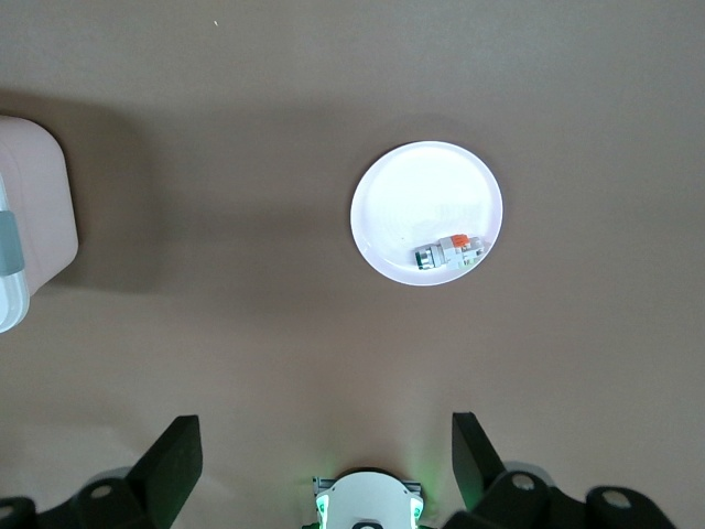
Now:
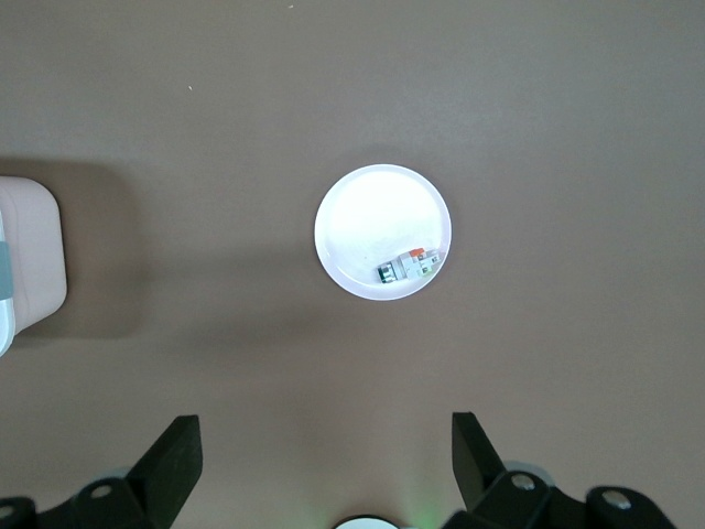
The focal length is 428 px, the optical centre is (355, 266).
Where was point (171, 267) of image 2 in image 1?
[190, 228]
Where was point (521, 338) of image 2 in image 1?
[551, 332]
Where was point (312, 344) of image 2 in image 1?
[335, 317]
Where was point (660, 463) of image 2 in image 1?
[658, 451]
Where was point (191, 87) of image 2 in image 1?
[216, 21]
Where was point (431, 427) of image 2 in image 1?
[445, 402]
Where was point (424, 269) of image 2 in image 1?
[466, 261]
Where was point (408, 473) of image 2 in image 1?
[416, 438]
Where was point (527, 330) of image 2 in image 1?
[559, 324]
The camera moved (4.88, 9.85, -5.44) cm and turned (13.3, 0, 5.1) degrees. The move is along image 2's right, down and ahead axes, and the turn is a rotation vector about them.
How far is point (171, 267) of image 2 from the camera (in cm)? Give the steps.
In image 1: (190, 228)
Lens distortion: small
Without the rotation = (190, 228) rotated by (-13.3, 0, -5.1) degrees = (190, 343)
Shift in y = 343 - 267 = 76 px
Pixels from centre = 343 - 266 = 77 px
Depth = (focal length * move down - pixels from centre * move ahead) / shift = (428 * 9.85 - 77 * (-5.44)) / 76 = (4215.8 - (-418.88)) / 76 = 4634.68 / 76 = 61.0 cm
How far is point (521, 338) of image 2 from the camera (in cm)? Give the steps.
In image 1: (551, 332)
Lens distortion: small
Without the rotation = (551, 332) rotated by (-13.3, 0, -5.1) degrees = (573, 420)
Shift in y = 420 - 338 = 82 px
Pixels from centre = 420 - 266 = 154 px
Depth = (focal length * move down - pixels from centre * move ahead) / shift = (428 * 9.85 - 154 * (-5.44)) / 82 = (4215.8 - (-837.76)) / 82 = 5053.56 / 82 = 61.6 cm
